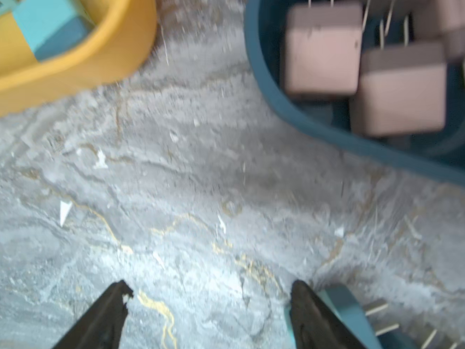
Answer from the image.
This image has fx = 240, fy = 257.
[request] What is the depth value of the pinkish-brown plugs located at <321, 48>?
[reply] around 13.6 centimetres
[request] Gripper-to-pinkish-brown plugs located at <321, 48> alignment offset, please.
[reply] 6.1 centimetres to the right, 8.1 centimetres up
